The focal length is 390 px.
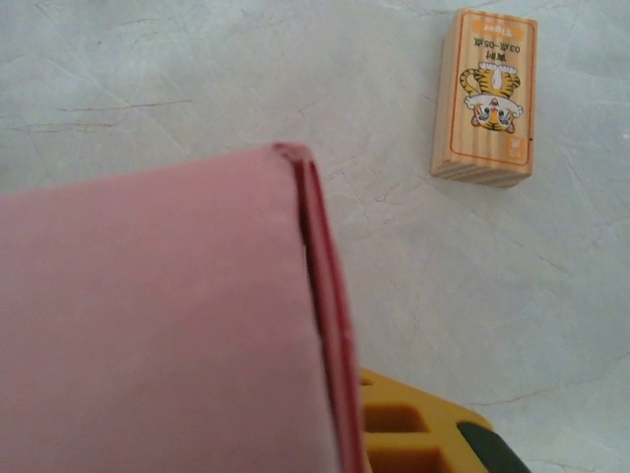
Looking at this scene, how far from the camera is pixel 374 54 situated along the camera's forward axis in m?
0.148

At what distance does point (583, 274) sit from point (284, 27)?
0.141m

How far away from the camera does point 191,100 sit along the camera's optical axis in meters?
0.141

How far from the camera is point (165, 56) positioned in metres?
0.144

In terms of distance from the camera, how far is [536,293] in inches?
5.12

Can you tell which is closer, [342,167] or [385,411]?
[385,411]

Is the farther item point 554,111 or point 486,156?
point 554,111

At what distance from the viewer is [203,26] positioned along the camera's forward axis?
14.8 cm

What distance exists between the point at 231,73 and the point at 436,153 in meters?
0.081

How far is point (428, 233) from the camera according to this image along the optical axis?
0.133 m

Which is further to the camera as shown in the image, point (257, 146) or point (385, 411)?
point (257, 146)

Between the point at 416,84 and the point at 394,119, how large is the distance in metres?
0.018

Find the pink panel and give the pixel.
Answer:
(157,325)

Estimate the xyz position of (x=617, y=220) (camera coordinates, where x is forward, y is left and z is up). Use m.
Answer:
(0.137, -0.110, 0.006)

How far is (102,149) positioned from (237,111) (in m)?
0.049

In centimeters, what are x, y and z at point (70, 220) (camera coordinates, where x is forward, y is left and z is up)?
(12.9, 8.1, 0.6)

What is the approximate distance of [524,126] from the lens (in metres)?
0.127

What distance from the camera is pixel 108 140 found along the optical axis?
13.6 centimetres
